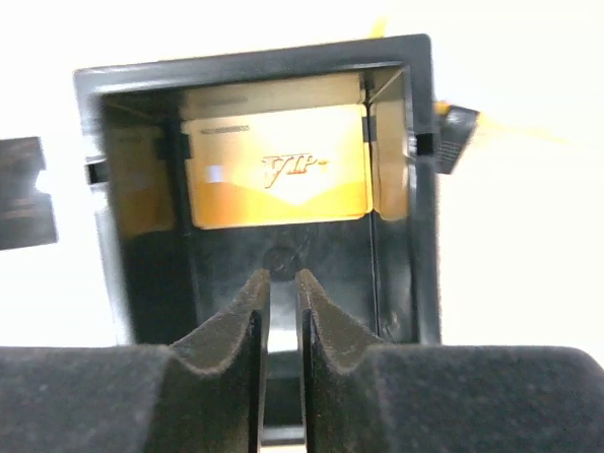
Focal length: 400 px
<question>If you average the pixel positions of the orange-tan credit card at <279, 170> and the dark credit card at <12, 190>, is the result to the right or left of the orange-tan credit card at <279, 170>?</question>
<answer>Left</answer>
<question>Explaining to a person looking back at the camera: is the orange-tan credit card at <279, 170> on their left or right relative to the dark credit card at <12, 190>?</question>
<answer>Left</answer>
